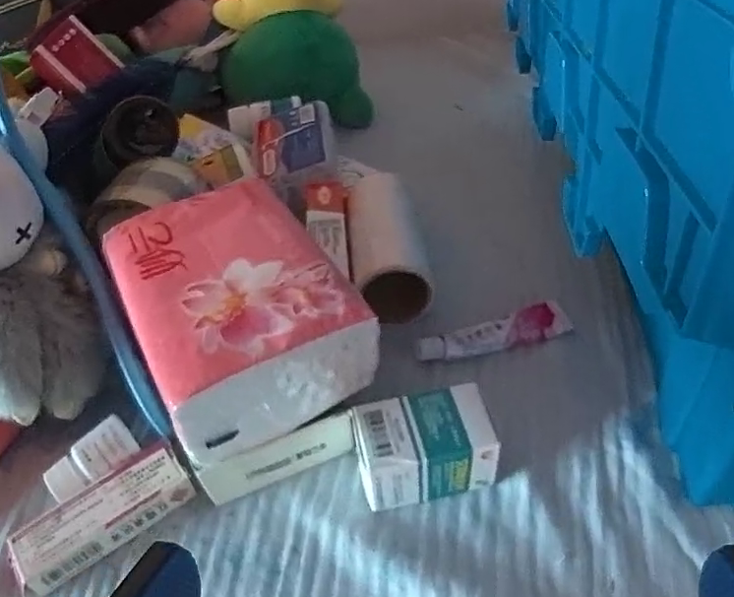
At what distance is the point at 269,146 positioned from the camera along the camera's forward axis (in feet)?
1.357

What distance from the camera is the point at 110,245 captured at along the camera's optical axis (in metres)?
0.269

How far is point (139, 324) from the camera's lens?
241 millimetres

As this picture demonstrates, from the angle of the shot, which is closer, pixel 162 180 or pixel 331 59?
pixel 162 180

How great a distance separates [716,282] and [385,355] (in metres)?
0.210

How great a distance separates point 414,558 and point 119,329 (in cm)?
17.0

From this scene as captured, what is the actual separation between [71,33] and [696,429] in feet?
1.605

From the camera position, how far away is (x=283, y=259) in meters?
0.254

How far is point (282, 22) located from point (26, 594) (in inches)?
18.01

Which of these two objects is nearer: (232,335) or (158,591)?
(158,591)

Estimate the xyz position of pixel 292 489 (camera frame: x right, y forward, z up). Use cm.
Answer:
(-3.7, 27.6, -8.9)

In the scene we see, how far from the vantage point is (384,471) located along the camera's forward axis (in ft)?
0.796

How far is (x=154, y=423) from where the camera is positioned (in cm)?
26.9

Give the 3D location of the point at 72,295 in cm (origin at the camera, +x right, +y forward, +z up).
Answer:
(-15.1, 28.5, 0.5)

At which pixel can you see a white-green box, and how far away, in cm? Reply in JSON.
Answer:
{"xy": [429, 445], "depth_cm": 24.7}

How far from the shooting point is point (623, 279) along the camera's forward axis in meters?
0.368

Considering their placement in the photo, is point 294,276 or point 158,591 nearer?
point 158,591

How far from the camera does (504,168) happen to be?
477 millimetres
